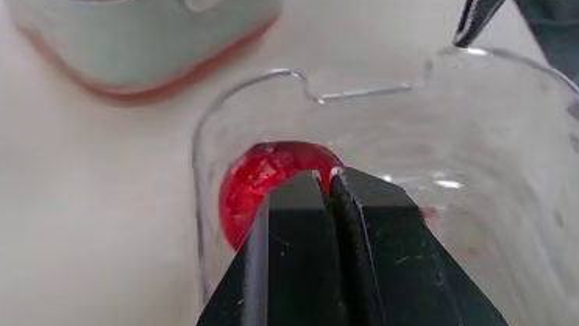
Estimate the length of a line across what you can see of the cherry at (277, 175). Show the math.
True size ≈ 2.8 cm
Edge pixels: (220, 213), (322, 146)
Size in the image = √((322 - 220)² + (213 - 146)²) = 122 px
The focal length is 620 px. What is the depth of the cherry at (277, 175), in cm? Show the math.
Depth = focal length × true size / size in the image = 620 × 2.8 / 122 = 14.2 cm
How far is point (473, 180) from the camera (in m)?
0.294
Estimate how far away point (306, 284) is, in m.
0.065
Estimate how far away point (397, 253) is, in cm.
6.8
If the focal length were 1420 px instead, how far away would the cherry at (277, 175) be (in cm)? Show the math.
Depth = focal length × true size / size in the image = 1420 × 2.8 / 122 = 32.6 cm
